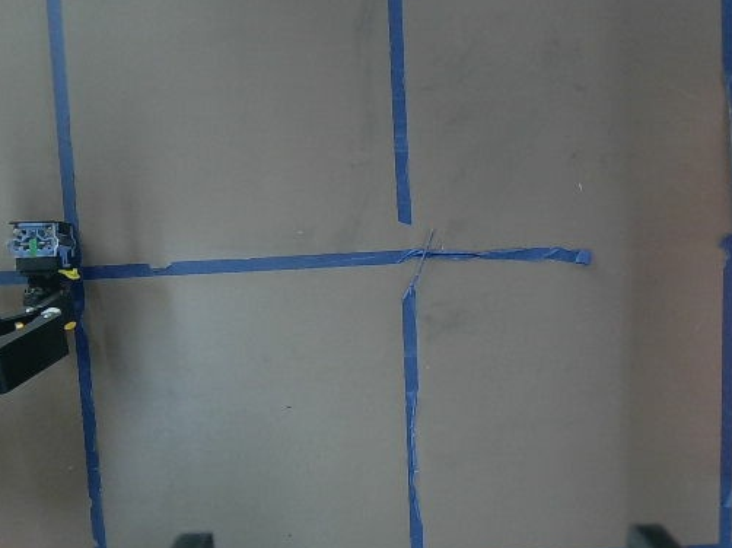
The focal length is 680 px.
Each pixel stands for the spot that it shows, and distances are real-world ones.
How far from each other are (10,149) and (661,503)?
0.55 metres

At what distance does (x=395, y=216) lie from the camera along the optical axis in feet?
1.63

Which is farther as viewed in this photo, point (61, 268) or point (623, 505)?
point (623, 505)

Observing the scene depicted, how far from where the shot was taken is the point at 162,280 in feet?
1.64

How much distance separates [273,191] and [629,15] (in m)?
0.28

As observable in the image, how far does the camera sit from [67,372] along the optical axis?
1.645 feet

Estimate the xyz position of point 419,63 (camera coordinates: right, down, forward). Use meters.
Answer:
(0.038, -0.151, 0.491)

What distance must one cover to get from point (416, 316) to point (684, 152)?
0.23m

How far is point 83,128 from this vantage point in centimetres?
49.3

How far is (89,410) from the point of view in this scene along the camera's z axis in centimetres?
50.3

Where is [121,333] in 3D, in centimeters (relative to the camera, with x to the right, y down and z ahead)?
(-18.1, 4.4, 50.0)

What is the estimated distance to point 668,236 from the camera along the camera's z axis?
49.7cm

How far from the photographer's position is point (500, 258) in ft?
1.63

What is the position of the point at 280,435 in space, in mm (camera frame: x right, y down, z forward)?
(-64, 121, 503)

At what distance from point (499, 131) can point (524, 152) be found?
0.02 metres

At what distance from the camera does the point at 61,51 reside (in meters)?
0.49

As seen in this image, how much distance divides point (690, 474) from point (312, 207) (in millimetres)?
347

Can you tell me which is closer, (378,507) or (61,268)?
(61,268)

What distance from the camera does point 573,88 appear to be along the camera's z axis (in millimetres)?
492

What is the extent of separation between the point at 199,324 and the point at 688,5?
0.42 metres
